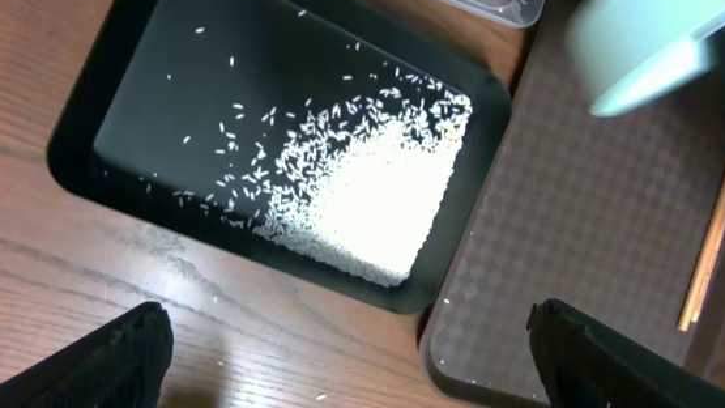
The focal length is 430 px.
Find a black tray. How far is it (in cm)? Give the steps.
Position in the image: (97, 173)
Endpoints: (96, 41), (475, 196)
Apparent size = sqrt((475 - 96)**2 + (196 - 41)**2) = 409 px
True size ~ 30.0 cm
Depth = focal length * true size / apparent size = 430 * 30.0 / 409 = 31.5 cm
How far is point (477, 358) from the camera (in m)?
0.364
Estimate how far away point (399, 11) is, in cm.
33.2
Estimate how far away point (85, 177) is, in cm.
28.9
